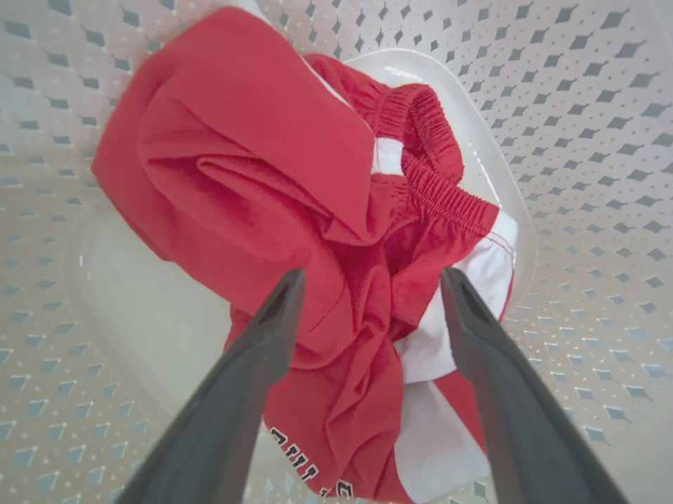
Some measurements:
- Depth estimate for the spot at pixel <86, 408>, please. [cm]
- around 15.4 cm
- What's the camera's distance to the spot at pixel <401, 176>? [cm]
- around 15.8 cm
- What's the additional depth of the spot at pixel <599, 147> compared with the spot at pixel <636, 362>? [cm]
- around 2.1 cm
- what's the real distance the spot at pixel <86, 408> to the spot at pixel <567, 105>
[cm]
- around 25.4 cm
